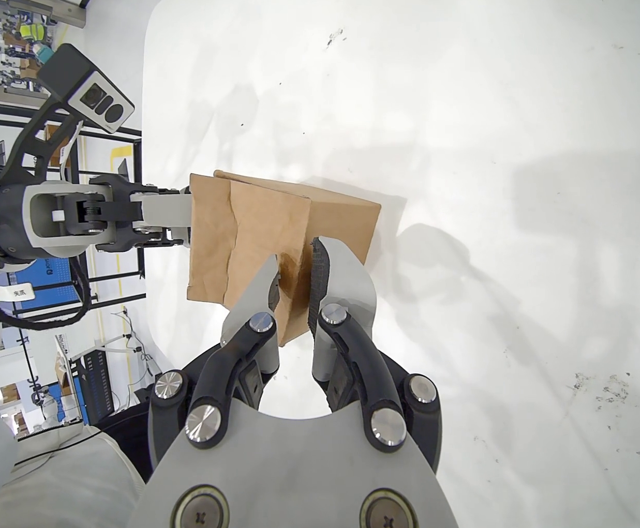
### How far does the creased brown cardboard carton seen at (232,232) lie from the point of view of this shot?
14.2cm

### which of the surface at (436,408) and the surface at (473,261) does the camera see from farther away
the surface at (473,261)

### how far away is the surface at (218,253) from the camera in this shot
14.4cm

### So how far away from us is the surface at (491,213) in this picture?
13.2cm

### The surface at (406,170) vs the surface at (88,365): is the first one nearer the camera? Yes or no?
yes

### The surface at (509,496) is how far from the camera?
14.6cm

